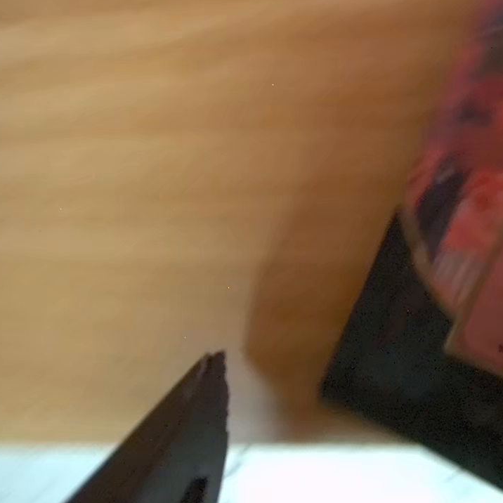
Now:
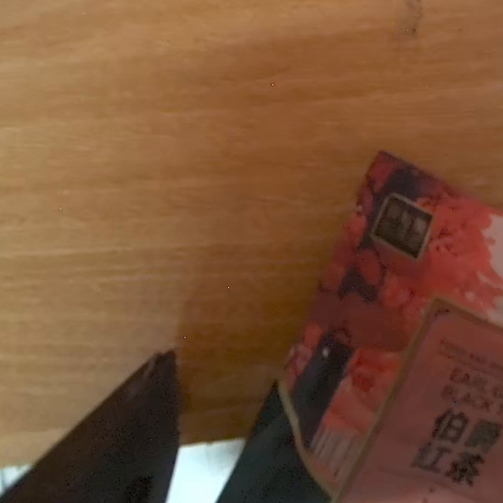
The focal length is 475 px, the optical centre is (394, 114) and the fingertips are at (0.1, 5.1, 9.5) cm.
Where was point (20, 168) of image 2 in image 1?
[162, 177]
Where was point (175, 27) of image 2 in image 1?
[304, 50]
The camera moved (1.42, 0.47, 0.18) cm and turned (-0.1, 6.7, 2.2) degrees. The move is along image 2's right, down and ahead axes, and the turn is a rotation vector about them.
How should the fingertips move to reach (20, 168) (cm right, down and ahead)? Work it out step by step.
Match in image 1: (162, 177)
Lens distortion: small
Without the rotation = (162, 177) rotated by (0.1, -6.7, -2.2) degrees = (92, 191)
Parallax in x = 92 - 20 = 72 px
Pixels from centre = 92 - 394 = -302 px
Depth = (focal length · move right - pixels from centre · move ahead) / parallax = (475 · 1.42 - (-302) · 0.18) / 72 = (674.5 - (-54.36)) / 72 = 728.86 / 72 = 10.1 cm
Right of the camera = (x - centre x) · depth / focal length = (20 - 394) · 10.1 / 475 = -8.0 cm
Down from the camera = (y - centre y) · depth / focal length = (168 - 114) · 10.1 / 475 = 1.1 cm
From the fingertips = (right, down, depth) - fingertips = (-8.0, 1.1, 10.1) - (0.1, 5.1, 9.5) = (-8.1, -4.0, 0.6) cm
Is that point where the fingertips would close? no
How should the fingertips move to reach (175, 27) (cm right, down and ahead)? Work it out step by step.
Match in image 1: (304, 50)
Lens distortion: small
Without the rotation = (304, 50) rotated by (0.1, -6.7, -2.2) degrees = (242, 52)
Parallax in x = 242 - 175 = 67 px
Pixels from centre = 242 - 394 = -152 px
Depth = (focal length · move right - pixels from centre · move ahead) / parallax = (475 · 1.42 - (-152) · 0.18) / 67 = (674.5 - (-27.36)) / 67 = 701.86 / 67 = 10.5 cm
Right of the camera = (x - centre x) · depth / focal length = (175 - 394) · 10.5 / 475 = -4.8 cm
Down from the camera = (y - centre y) · depth / focal length = (27 - 114) · 10.5 / 475 = -1.9 cm
From the fingertips = (right, down, depth) - fingertips = (-4.8, -1.9, 10.5) - (0.1, 5.1, 9.5) = (-4.9, -7.0, 1.0) cm
Is that point where the fingertips would close? no
